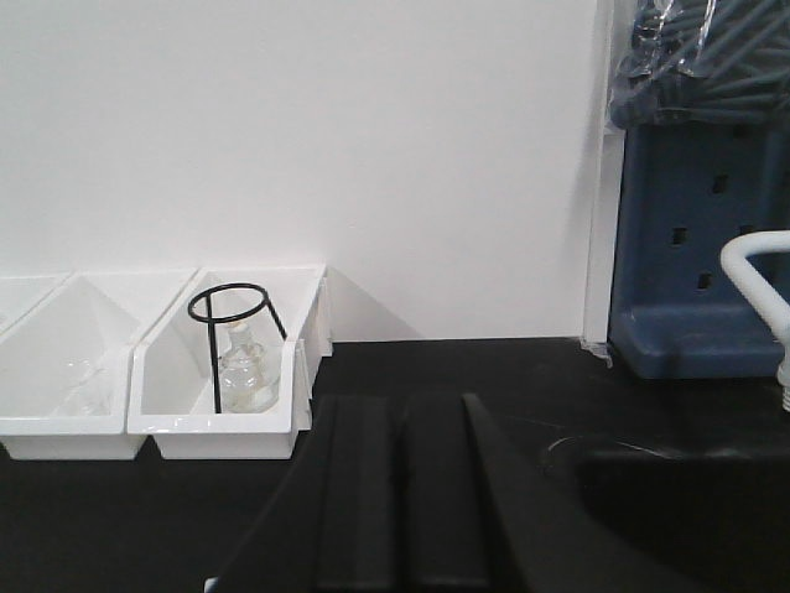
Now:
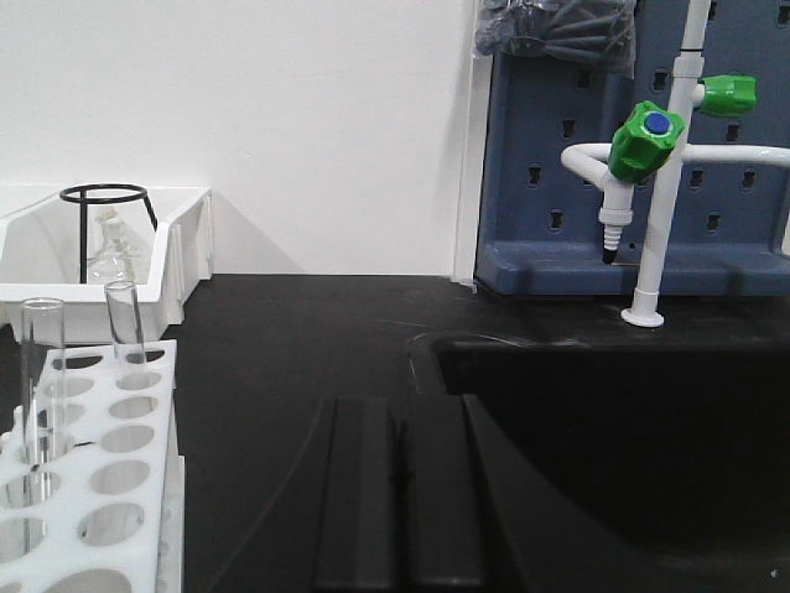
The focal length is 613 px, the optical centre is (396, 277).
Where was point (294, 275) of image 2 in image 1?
[413, 343]
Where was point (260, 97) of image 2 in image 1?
[370, 173]
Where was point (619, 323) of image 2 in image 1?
[785, 418]
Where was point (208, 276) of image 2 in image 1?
[330, 353]
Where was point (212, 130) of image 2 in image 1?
[324, 210]
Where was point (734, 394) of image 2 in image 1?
out of view
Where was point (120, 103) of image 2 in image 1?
[234, 191]
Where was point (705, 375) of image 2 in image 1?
out of view
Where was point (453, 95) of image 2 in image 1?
[581, 153]
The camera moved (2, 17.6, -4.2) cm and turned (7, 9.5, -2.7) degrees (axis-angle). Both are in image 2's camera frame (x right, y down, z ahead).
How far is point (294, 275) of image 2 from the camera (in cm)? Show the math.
In image 1: (413, 343)
Lens distortion: small
Corrected for the turn = (413, 343) rotated by (-7, -9.5, 2.7) degrees = (305, 420)
Shift in y = 420 - 275 = 145 px
Pixels from centre = 420 - 277 = 143 px
Depth = (focal length * move down - pixels from centre * move ahead) / shift = (613 * 17.6 - 143 * (-4.2)) / 145 = (10788.8 - (-600.6)) / 145 = 11389.4 / 145 = 78.5 cm
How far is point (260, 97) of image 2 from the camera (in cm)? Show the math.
In image 1: (370, 173)
Lens distortion: small
Corrected for the turn = (370, 173) rotated by (-7, -9.5, 2.7) degrees = (271, 244)
Shift in y = 244 - 97 = 147 px
Pixels from centre = 244 - 277 = -33 px
Depth = (focal length * move down - pixels from centre * move ahead) / shift = (613 * 17.6 - (-33) * (-4.2)) / 147 = (10788.8 - 138.6) / 147 = 10650.2 / 147 = 72.5 cm
